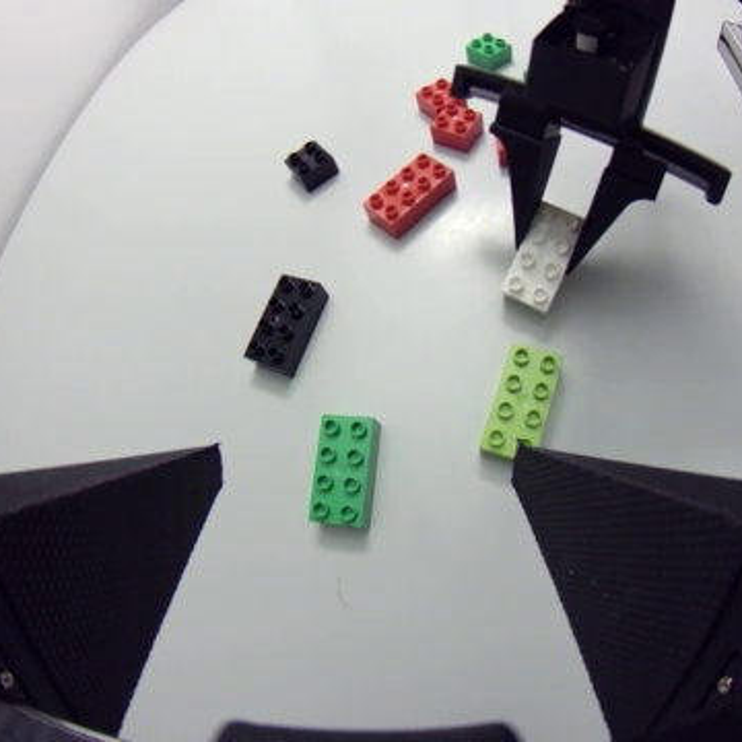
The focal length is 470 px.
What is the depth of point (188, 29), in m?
0.586
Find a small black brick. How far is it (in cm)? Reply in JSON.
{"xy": [312, 163], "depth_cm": 35.1}
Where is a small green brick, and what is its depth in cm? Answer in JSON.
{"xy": [491, 52], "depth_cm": 35.7}
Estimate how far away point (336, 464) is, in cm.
25.5
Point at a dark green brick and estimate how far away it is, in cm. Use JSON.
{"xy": [345, 466], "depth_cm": 25.4}
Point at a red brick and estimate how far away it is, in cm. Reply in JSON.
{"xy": [409, 190], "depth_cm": 31.1}
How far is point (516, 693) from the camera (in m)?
0.195
